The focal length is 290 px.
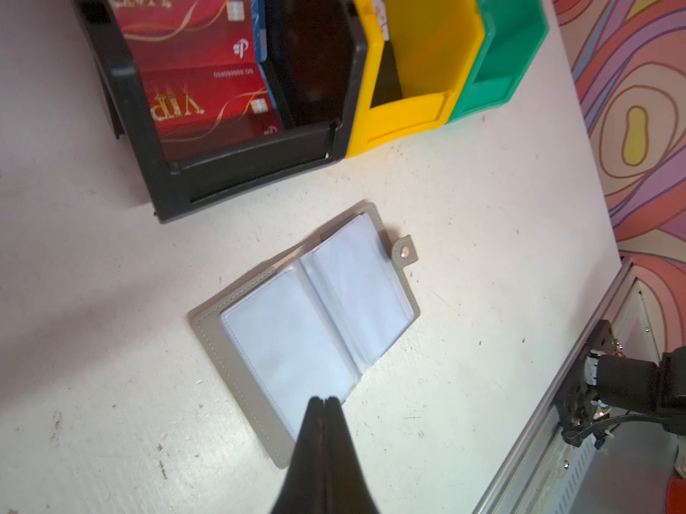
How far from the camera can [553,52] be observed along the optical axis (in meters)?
0.491

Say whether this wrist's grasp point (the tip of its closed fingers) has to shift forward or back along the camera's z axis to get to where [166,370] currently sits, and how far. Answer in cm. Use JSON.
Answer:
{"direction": "forward", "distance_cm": 5.6}

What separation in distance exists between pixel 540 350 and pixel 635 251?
40.7 cm

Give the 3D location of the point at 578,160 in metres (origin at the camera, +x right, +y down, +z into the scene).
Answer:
(0.386, -0.150, 0.506)

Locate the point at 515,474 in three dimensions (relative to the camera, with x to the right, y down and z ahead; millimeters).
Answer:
(184, 219, 328)

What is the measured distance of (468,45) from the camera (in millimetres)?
224

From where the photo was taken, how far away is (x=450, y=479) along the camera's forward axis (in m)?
0.270

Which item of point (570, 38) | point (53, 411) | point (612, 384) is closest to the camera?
point (53, 411)

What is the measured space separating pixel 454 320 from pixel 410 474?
132mm

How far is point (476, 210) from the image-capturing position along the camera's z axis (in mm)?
331

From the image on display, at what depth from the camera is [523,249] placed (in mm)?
380

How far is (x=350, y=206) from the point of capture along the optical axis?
0.759ft

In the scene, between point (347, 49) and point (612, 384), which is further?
point (612, 384)

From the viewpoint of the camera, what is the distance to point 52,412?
0.405ft

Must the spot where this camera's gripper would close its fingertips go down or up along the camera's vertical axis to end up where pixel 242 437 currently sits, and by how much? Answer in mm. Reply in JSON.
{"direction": "down", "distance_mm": 53}

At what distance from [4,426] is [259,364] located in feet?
0.369

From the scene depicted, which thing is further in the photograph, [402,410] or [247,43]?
[402,410]

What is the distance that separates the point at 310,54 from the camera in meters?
0.172

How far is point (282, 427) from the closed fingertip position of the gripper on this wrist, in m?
0.107

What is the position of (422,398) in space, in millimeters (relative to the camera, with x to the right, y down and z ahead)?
(68, 115, 259)

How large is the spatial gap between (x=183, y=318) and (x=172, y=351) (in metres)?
0.017

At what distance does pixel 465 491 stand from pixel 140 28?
0.410m

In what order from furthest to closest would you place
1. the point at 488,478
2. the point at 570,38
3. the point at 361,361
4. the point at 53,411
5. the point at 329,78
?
the point at 570,38 > the point at 488,478 > the point at 361,361 > the point at 329,78 > the point at 53,411

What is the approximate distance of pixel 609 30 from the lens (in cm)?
51.6

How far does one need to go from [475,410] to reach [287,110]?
0.312 metres

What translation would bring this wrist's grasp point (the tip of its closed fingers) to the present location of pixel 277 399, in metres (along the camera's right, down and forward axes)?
(-0.035, 0.035, 0.084)
